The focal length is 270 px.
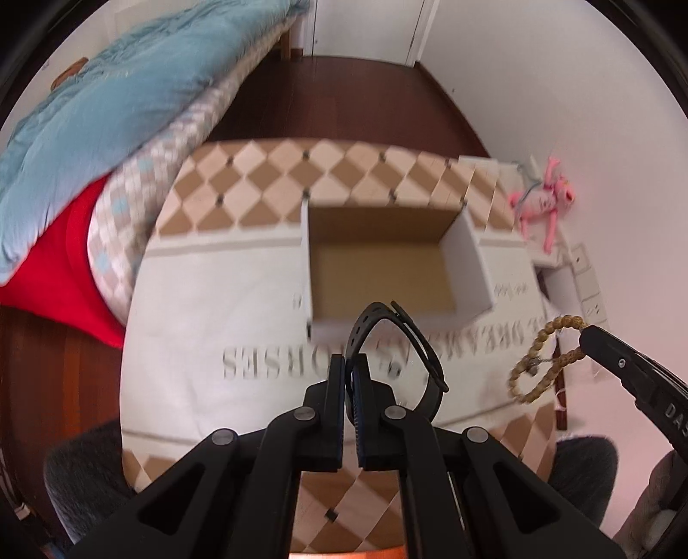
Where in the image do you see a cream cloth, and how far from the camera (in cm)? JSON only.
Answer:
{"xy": [206, 326], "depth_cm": 25.7}

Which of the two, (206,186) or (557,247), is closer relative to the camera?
(206,186)

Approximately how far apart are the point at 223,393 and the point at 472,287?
11.20 inches

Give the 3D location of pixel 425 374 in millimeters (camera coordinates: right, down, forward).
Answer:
(87, 90, 268)

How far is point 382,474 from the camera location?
22.2 cm

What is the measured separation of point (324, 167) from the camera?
36.1cm

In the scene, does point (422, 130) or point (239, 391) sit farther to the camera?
point (422, 130)

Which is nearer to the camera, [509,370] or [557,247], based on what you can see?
[509,370]

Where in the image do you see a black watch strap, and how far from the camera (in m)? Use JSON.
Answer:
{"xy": [397, 344], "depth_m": 0.277}

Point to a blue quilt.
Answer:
(107, 99)

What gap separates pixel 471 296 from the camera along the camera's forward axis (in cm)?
26.5

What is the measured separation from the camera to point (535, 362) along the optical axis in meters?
0.21

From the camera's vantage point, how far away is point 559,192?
59.4cm

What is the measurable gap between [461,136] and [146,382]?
1670mm

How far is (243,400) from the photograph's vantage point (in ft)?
0.77

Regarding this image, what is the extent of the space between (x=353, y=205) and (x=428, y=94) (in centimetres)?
181.1

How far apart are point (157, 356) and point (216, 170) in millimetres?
280

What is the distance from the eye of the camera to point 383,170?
372 millimetres

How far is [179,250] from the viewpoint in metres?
0.28

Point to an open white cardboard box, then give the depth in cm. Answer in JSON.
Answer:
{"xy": [387, 267], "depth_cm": 30.8}

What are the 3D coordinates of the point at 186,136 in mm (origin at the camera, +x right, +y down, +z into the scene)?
(-313, -307, 382)
